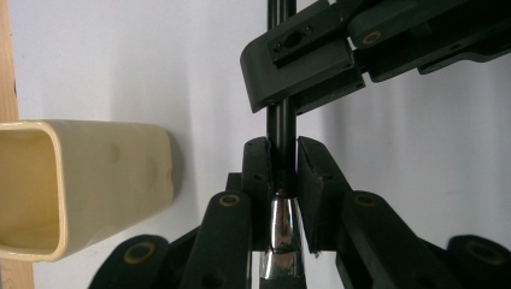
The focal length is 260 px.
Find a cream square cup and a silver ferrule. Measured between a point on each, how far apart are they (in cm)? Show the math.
Cream square cup: pixel (86, 170), depth ≈ 15.3 cm
Silver ferrule: pixel (282, 255), depth ≈ 8.7 cm
Offset in the image plane ≈ 11.1 cm
Depth offset = 15.3 − 8.7 = 6.6 cm
Total distance = √(offset in the image plane² + depth offset²) = √(11.1² + 6.6²) = 12.9 cm
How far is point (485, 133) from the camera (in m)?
0.178
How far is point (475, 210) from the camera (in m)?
0.183
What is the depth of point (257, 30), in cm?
21.6
